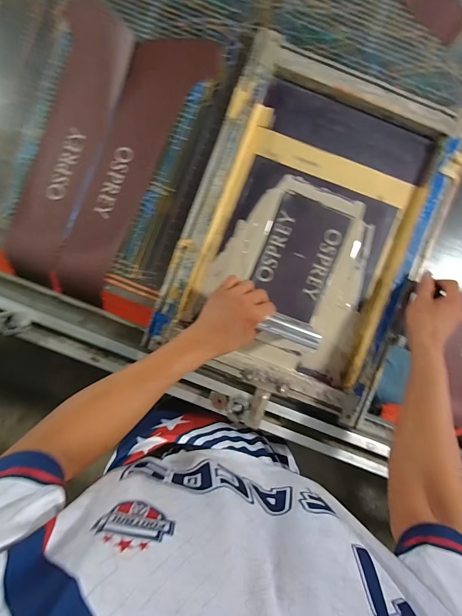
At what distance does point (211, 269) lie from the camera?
545 millimetres

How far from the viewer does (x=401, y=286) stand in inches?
19.99

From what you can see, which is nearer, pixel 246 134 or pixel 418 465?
pixel 418 465

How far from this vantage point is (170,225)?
547 mm

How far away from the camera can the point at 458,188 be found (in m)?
0.515

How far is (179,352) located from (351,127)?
46.5 centimetres

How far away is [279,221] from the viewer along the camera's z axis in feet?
1.776

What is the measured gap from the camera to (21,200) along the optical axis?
0.549m

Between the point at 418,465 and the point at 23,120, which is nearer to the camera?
the point at 418,465

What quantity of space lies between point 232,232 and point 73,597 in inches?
18.67

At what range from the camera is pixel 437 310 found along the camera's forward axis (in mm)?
452

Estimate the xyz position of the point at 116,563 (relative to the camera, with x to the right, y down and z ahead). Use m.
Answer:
(-0.069, 0.156, 0.195)

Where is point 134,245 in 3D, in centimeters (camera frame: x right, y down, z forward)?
(-16.2, -10.5, 54.6)

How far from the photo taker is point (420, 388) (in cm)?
40.9

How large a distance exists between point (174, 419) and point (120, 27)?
0.657m

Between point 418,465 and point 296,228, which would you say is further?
point 296,228

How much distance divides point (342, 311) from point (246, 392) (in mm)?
212

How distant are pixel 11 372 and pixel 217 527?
139.0 cm

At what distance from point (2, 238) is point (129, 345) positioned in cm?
27.9

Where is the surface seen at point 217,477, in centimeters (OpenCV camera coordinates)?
(-1.4, 18.4, 34.4)

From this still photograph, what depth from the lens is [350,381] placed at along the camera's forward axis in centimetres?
52.2
